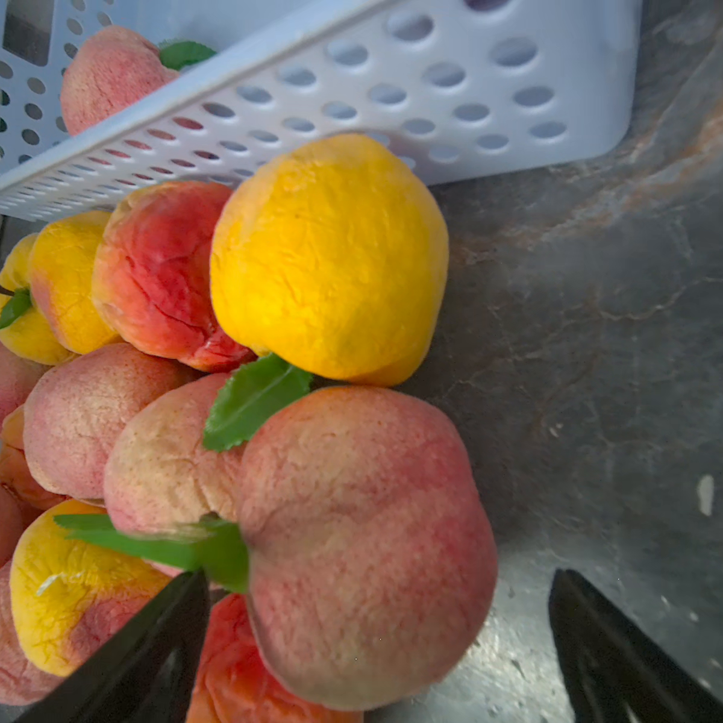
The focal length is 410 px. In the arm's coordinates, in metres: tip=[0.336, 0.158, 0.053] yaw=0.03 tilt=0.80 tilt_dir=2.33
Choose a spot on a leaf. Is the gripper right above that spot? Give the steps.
Leaf: pixel (226, 556)
Spot straight below the gripper: (381, 589)
Gap right in the picture ≈ -0.026 m
Gap up in the picture ≈ 0.008 m
Picture right, in the arm's axes = (cos(yaw), sin(yaw)) = (cos(0.03), sin(0.03)) = (1.000, 0.030)
Picture up, in the arm's axes = (-sin(yaw), cos(yaw)) = (-0.030, 1.000)
Move = gap right · picture right + gap up · picture up = -0.026 · (1.000, 0.030) + 0.008 · (-0.030, 1.000) = (-0.026, 0.007) m
Target = tip + move = (0.336, 0.158) + (-0.026, 0.007) = (0.310, 0.165) m
Distance to move = √((-0.026)² + 0.007²) = 0.027 m
Lined up (within 0.02 m)? 0.027 ≥ 0.02, so no
